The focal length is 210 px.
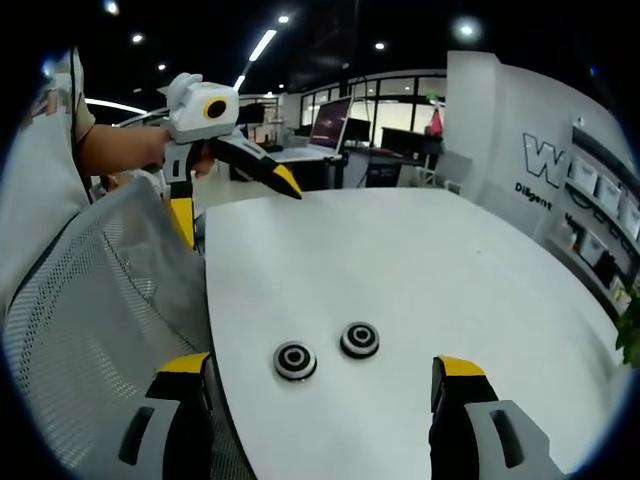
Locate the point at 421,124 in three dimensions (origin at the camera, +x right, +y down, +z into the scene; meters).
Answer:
(1.569, -2.039, 2.640)

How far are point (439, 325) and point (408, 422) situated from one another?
0.15 metres

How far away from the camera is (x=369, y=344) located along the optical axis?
0.21 metres

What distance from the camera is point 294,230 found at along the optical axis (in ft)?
1.44

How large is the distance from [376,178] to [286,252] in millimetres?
2020

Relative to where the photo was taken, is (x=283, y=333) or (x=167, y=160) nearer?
(x=167, y=160)

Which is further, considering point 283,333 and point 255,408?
point 283,333

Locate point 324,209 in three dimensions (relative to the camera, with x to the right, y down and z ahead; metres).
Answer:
(0.004, -0.113, 0.547)

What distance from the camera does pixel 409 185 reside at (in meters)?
2.18

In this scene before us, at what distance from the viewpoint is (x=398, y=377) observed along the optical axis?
0.625ft

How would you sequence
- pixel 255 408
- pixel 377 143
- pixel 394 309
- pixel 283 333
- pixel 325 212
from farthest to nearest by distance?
pixel 377 143 → pixel 325 212 → pixel 394 309 → pixel 283 333 → pixel 255 408

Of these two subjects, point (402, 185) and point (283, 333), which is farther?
point (402, 185)

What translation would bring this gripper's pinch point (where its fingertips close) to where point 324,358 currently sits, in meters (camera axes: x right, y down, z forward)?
(-0.002, 0.053, 0.084)

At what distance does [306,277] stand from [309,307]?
0.06m

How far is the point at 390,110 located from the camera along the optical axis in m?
3.05

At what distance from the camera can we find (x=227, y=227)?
0.44 metres

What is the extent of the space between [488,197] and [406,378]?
122.8cm

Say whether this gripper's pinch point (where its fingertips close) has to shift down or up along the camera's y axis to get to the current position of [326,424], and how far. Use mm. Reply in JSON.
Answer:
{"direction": "down", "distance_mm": 96}

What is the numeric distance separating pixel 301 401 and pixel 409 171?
241.0 cm

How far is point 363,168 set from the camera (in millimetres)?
2034

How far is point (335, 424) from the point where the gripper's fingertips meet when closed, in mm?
99

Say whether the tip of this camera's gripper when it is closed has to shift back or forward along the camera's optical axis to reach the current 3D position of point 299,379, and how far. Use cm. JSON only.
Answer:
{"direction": "forward", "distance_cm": 5.4}

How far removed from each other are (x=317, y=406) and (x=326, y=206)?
49.0 cm

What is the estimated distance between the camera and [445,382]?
0.07m

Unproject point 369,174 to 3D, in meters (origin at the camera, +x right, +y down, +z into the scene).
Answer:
(0.491, -0.822, 2.079)

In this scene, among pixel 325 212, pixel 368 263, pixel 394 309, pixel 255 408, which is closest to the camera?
pixel 255 408

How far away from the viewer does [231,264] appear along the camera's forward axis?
0.33 metres
